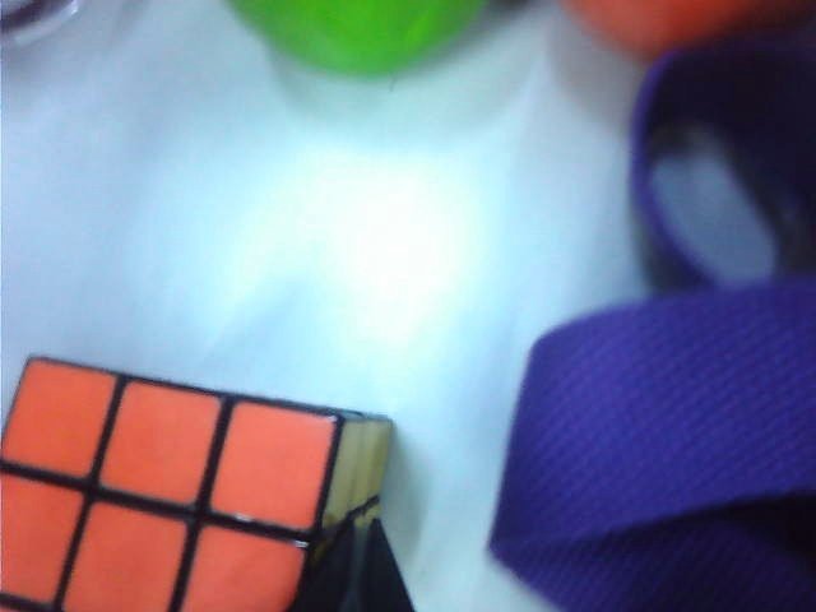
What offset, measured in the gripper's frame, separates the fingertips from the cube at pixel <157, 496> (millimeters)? Roughly 31 mm left, 9 mm up and 1 mm back.
